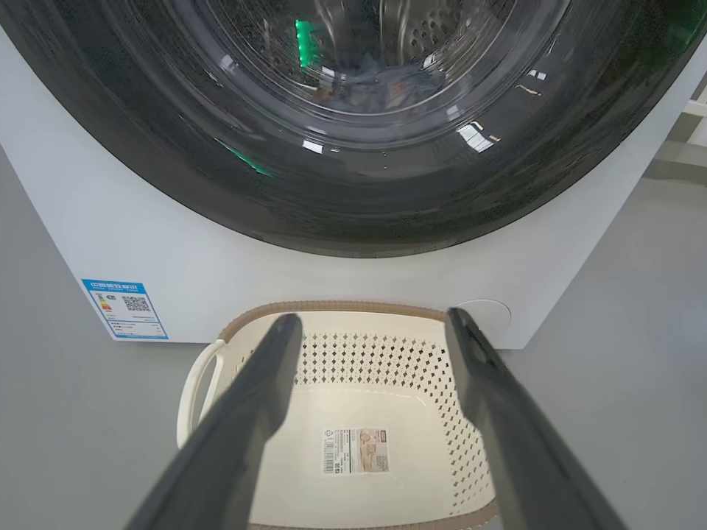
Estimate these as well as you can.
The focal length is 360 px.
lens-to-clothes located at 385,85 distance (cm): 29
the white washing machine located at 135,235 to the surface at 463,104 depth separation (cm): 7
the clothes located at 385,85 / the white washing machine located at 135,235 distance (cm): 27
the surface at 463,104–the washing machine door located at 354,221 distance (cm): 13
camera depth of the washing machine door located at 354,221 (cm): 31
